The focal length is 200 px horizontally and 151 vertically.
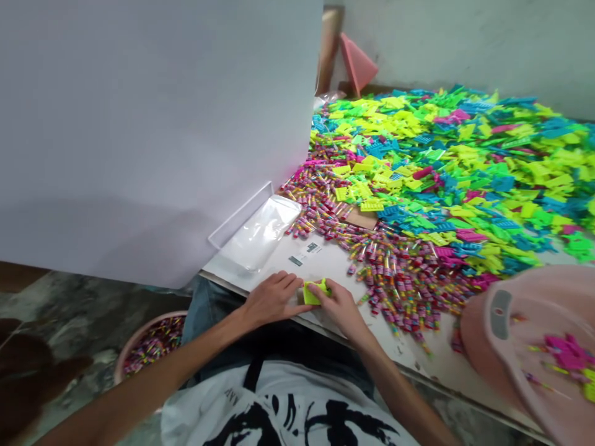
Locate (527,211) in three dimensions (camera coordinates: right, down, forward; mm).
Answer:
(627, -42, 585)

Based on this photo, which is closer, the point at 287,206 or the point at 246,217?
the point at 246,217

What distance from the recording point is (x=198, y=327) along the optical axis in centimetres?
42.6

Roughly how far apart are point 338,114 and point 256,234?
0.692 meters

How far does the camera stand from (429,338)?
0.387 meters

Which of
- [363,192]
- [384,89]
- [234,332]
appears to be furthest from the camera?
[384,89]

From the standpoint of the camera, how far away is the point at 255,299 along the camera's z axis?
0.362 metres

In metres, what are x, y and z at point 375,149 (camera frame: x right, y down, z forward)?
(0.255, -0.320, 0.660)

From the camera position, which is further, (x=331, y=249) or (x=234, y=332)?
(x=331, y=249)

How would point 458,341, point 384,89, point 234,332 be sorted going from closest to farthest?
point 234,332 < point 458,341 < point 384,89

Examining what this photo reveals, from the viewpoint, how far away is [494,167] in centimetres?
60.9

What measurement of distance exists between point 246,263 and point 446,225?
0.507 metres

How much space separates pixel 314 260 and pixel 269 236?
0.127 meters

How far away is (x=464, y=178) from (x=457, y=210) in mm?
141

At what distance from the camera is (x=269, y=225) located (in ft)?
1.525

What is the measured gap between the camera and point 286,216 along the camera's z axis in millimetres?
489

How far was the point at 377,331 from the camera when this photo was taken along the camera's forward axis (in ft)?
1.259

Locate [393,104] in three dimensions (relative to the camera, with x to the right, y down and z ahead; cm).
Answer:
(33.6, -55.2, 70.8)

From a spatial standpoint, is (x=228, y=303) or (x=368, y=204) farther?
(x=368, y=204)

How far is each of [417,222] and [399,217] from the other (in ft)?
0.168

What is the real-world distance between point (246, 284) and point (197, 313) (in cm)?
15.9

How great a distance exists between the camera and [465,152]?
62.7 centimetres

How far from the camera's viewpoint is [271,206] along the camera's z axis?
0.494m
